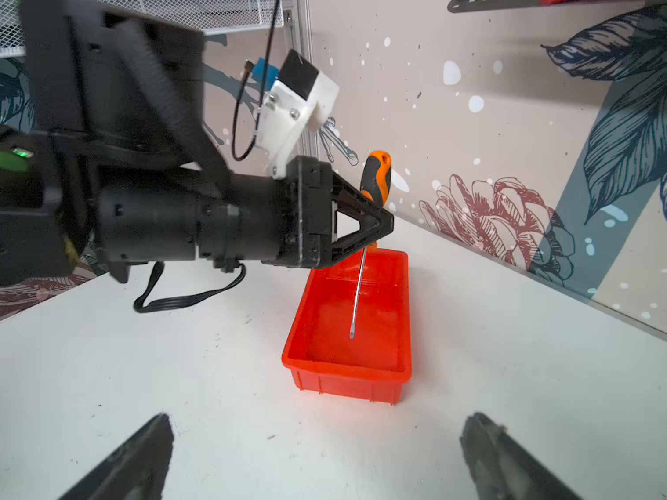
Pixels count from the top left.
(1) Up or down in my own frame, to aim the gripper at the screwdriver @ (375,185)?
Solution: Up.
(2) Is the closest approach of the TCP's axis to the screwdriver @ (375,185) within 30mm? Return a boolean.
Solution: False
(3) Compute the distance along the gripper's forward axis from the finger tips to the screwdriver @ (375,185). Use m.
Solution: 0.185m.
